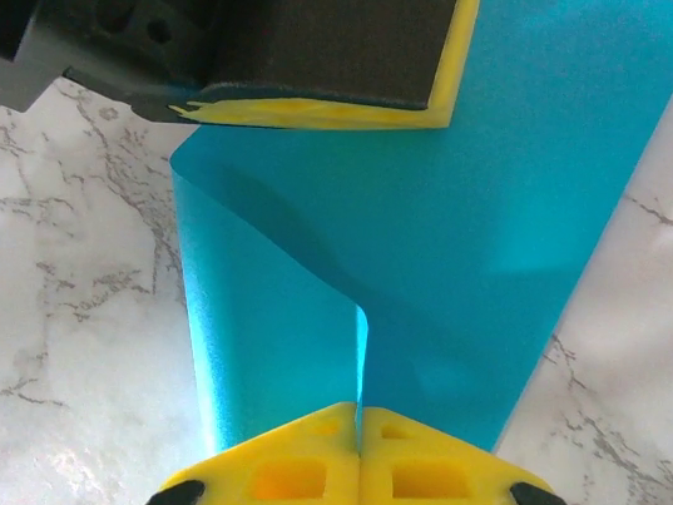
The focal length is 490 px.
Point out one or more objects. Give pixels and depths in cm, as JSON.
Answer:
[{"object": "sheet", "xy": [458, 226], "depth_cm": 11.2}]

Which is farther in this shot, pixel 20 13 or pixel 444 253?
pixel 444 253

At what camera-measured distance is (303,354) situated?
0.110m

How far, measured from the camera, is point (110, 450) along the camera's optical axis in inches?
4.47

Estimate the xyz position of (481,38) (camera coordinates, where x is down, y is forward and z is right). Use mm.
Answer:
(-55, 123, 37)

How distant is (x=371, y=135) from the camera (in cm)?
12.1

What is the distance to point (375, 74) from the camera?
0.243 feet

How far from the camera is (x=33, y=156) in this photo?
0.448 feet

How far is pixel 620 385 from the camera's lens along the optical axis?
101 mm

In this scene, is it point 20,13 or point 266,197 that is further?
point 266,197

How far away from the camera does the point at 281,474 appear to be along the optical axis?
0.072m

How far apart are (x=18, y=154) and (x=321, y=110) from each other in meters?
0.101

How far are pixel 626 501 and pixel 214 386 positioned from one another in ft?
0.289

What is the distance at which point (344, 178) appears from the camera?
119 mm

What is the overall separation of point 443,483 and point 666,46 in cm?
11.5

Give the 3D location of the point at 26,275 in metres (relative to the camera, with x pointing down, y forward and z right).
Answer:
(0.006, 0.128, -0.079)

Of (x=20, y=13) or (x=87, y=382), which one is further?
(x=87, y=382)

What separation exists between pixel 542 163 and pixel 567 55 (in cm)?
3.0
